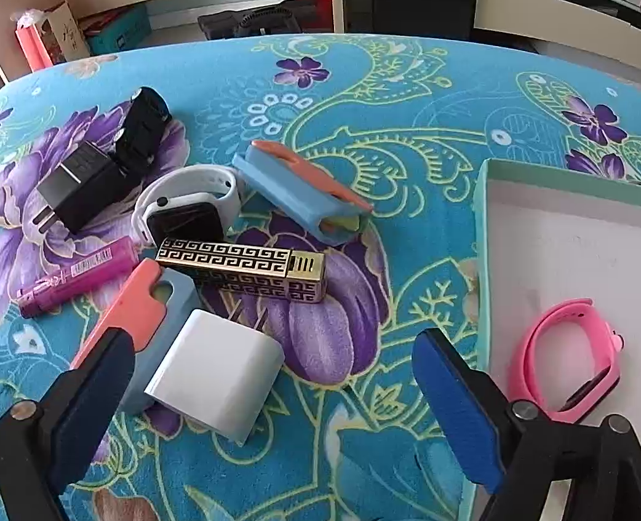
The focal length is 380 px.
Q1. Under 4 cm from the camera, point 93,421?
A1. No

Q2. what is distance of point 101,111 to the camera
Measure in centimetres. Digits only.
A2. 27.2

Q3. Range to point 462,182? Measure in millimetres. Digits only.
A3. 210

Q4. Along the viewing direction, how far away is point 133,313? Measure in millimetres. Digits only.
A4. 151

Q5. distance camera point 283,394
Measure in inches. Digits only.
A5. 6.0

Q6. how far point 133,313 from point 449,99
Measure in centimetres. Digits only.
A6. 24.4

